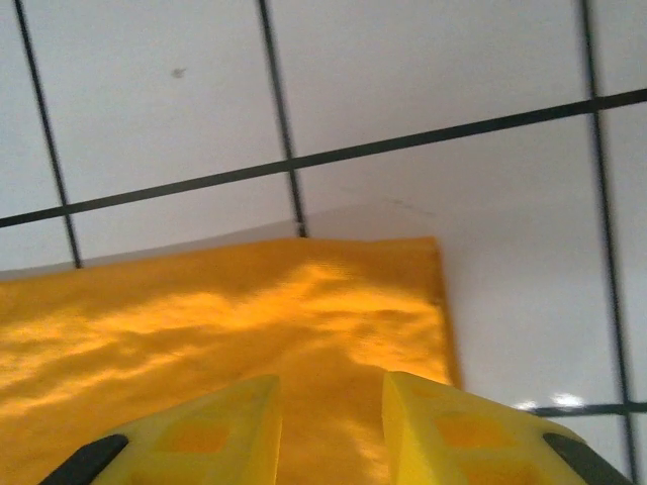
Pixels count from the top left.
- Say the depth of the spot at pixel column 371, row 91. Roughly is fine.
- From where the picture was taken, the spot at pixel column 371, row 91 is about 5 in away.
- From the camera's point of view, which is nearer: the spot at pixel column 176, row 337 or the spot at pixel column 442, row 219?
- Of the spot at pixel column 176, row 337 and the spot at pixel column 442, row 219, the shallower in depth is the spot at pixel column 442, row 219.
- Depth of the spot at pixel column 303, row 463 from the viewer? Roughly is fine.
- The camera depth at the spot at pixel column 303, row 463 is 6 in.
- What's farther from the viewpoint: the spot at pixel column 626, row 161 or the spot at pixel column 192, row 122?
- Depth comparison of the spot at pixel column 626, row 161 and the spot at pixel column 192, row 122: the farther is the spot at pixel column 192, row 122.
